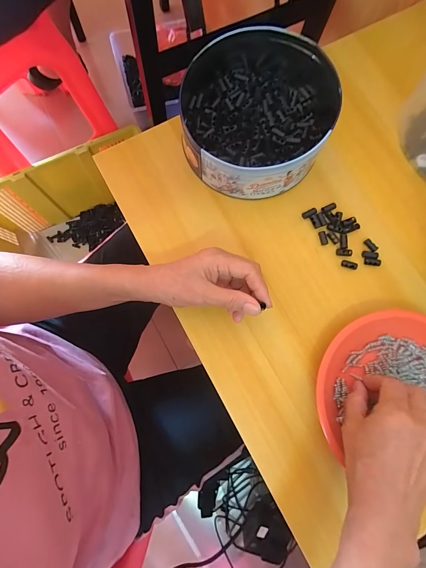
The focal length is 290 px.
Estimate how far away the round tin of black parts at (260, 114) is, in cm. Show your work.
Edge pixels: (260, 26), (260, 199)
Actual span ≈ 22.7 cm
Span in pixels = 199 - 26 = 173 px
Distance = focal length × actual span / span in pixels = 290 × 22.7 / 173 = 38.1 cm
